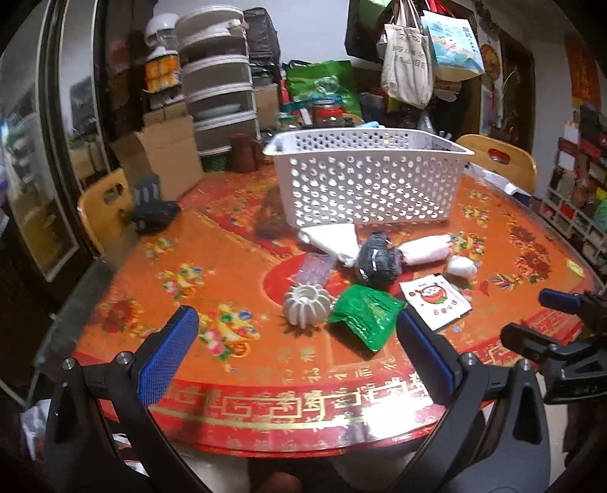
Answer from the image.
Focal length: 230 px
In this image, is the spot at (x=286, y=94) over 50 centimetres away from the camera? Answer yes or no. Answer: Yes.
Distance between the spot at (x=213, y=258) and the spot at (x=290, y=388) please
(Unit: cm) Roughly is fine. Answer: Around 21 centimetres.
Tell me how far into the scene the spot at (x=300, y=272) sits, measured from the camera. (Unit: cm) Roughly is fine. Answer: Around 25 centimetres.
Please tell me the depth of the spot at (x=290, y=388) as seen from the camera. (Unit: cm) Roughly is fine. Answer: Around 16 centimetres.
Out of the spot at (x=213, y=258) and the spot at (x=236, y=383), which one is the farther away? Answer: The spot at (x=213, y=258).
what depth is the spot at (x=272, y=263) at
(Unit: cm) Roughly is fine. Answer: Around 30 centimetres.
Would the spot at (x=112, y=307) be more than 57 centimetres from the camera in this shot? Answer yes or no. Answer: No.
